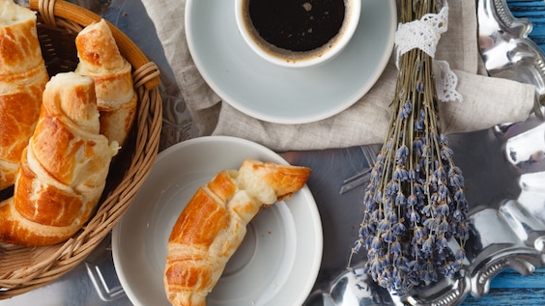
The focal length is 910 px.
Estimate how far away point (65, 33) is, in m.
0.610
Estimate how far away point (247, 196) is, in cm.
63.6
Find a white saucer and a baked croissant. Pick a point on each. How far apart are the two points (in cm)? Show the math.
White saucer: at (246, 273), depth ≈ 66.4 cm
Baked croissant: at (218, 231), depth ≈ 63.5 cm
Gap in the image plane ≈ 3.7 cm
Depth gap = 66.4 - 63.5 = 2.9 cm
Distance = √(gap in the image plane² + depth gap²) = √(3.7² + 2.9²) = 4.7 cm
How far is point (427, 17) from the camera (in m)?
0.620
